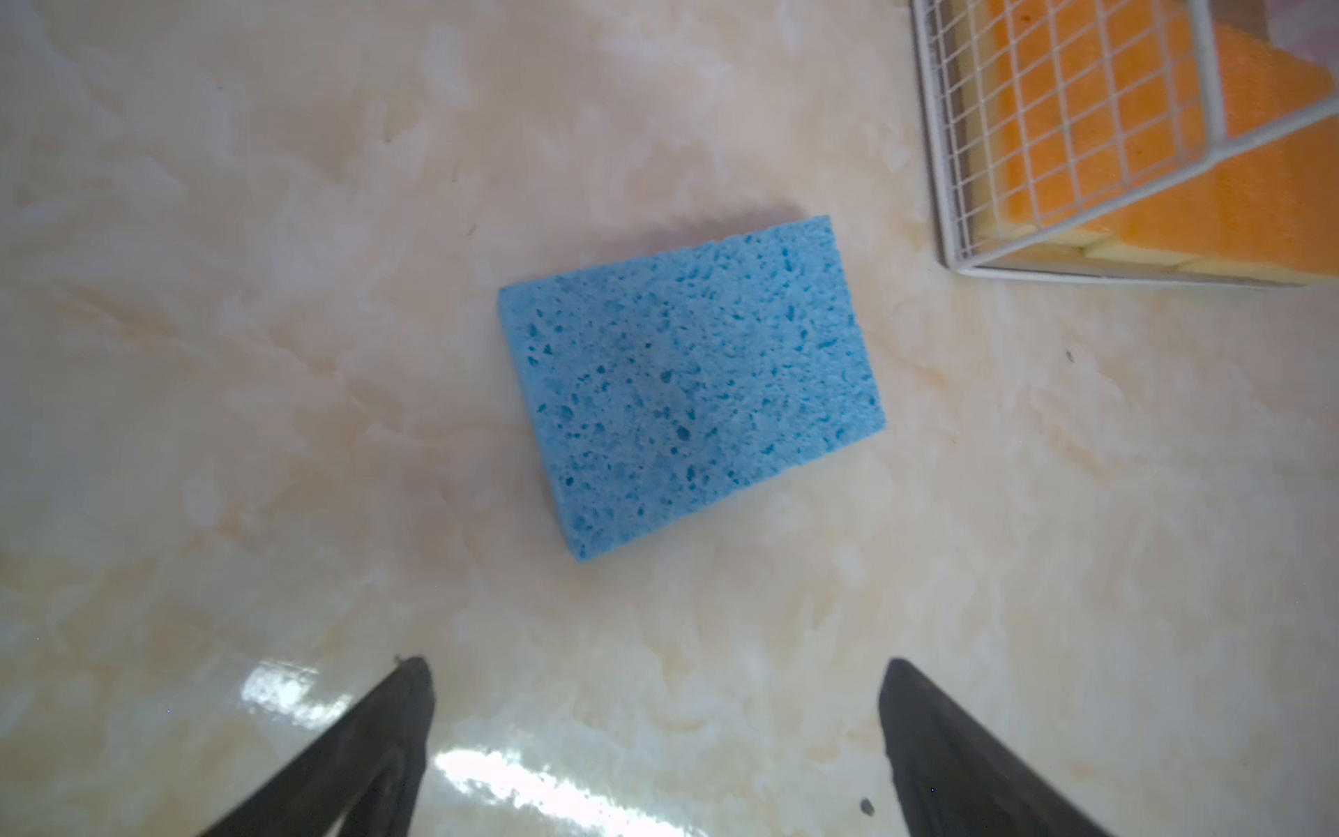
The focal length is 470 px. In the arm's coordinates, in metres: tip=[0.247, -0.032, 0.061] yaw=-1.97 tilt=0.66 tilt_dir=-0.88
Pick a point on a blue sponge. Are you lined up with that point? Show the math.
Blue sponge: pixel (690, 361)
Going straight down, the gripper lands at: (588, 611)
Error right in the image ≈ 0.028 m
Error up in the image ≈ 0.073 m
Image right, in the arm's axes = (cos(yaw), sin(yaw)) = (cos(-1.97), sin(-1.97)) = (-0.389, -0.921)
Image up, in the arm's axes = (-sin(yaw), cos(yaw)) = (0.921, -0.389)
Move = error right × image right + error up × image up = 0.028 × (-0.389, -0.921) + 0.073 × (0.921, -0.389) = (0.056, -0.054) m
Goal = tip + move = (0.247, -0.032) + (0.056, -0.054) = (0.303, -0.086) m
Distance to move = √(0.056² + (-0.054)²) = 0.078 m
Lined up (within 0.02 m)? 0.078 ≥ 0.02, so no
